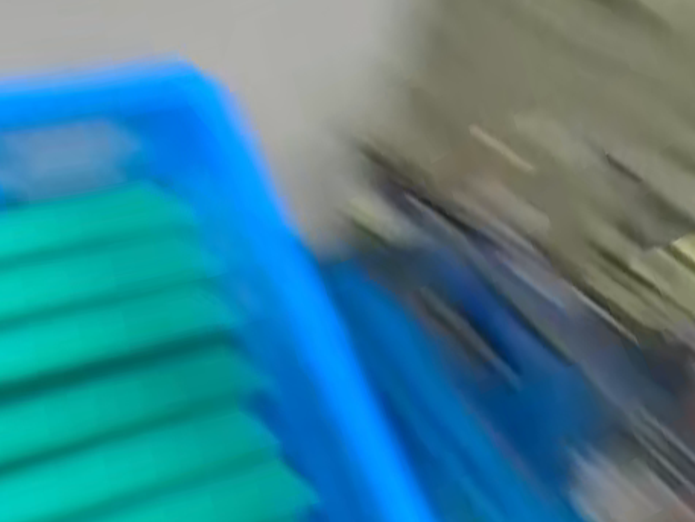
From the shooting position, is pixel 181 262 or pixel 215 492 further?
pixel 181 262

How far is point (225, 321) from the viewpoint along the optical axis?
82.3 centimetres

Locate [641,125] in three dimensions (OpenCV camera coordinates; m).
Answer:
(0.335, -0.154, 1.171)

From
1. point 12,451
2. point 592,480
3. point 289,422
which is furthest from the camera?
point 289,422

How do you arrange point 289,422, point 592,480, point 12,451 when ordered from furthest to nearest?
point 289,422, point 12,451, point 592,480

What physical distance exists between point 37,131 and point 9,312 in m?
0.145

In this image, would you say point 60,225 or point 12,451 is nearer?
point 12,451

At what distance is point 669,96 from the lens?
1.128m

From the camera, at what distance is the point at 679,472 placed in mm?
597

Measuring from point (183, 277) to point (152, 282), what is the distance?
26mm

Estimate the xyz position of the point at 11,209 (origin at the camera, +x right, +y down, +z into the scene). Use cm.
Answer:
(-28.7, -4.4, 83.6)

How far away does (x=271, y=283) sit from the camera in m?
0.828

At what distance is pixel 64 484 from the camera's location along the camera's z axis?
2.343ft

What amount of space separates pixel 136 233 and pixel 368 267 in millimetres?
210

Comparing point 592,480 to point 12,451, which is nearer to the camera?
point 592,480

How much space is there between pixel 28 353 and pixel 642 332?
46.2cm

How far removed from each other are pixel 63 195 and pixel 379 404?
1.101 ft

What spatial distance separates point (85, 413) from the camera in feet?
2.447

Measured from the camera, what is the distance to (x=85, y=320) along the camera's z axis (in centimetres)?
80.8

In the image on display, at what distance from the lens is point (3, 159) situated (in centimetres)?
80.7

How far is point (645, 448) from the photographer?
23.93 inches

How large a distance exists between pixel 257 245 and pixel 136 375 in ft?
0.489

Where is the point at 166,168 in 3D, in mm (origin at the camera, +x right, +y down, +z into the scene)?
(-157, -80, 857)
